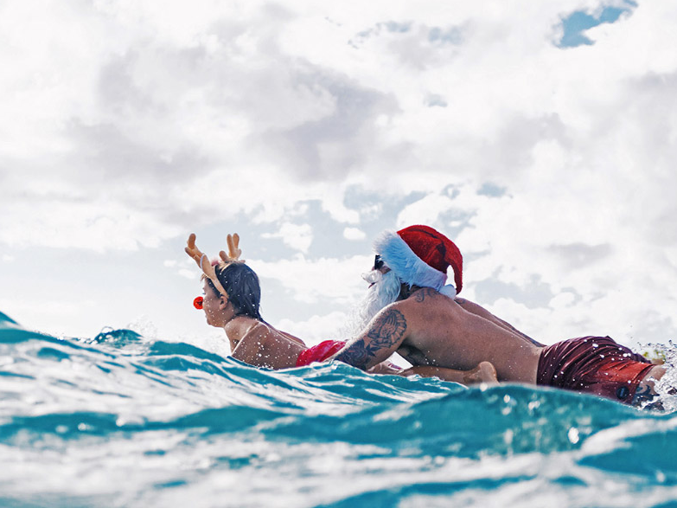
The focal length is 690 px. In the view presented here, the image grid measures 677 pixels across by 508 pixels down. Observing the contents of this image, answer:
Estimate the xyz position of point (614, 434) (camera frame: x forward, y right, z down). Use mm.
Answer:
(2508, 1020, 668)

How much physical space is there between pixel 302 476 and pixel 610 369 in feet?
10.5

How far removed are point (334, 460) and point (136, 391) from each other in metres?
1.38

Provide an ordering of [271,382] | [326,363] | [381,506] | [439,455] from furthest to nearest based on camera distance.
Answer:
[326,363] → [271,382] → [439,455] → [381,506]

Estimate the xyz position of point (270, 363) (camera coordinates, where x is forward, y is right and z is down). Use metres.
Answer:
(6.72, -0.66, 1.07)

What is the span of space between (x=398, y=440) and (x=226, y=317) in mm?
5204

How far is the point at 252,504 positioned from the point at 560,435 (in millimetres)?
1165

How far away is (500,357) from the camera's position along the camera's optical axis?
199 inches

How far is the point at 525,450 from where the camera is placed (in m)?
2.42

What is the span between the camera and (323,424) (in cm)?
276

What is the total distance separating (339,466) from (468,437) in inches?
20.7

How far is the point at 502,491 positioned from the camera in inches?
83.5

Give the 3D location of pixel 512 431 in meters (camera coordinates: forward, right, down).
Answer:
(2.56, 0.65, 0.67)

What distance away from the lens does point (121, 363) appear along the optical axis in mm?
4070

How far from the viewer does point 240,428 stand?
272 cm

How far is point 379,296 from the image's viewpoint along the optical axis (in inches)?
219

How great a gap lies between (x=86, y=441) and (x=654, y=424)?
2.12 meters

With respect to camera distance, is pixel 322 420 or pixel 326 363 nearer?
pixel 322 420

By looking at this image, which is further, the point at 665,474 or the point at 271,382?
the point at 271,382

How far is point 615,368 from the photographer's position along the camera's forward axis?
4.73 metres

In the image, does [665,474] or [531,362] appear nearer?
[665,474]

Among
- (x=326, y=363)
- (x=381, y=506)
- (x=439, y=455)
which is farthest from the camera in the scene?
(x=326, y=363)

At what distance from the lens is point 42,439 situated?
101 inches
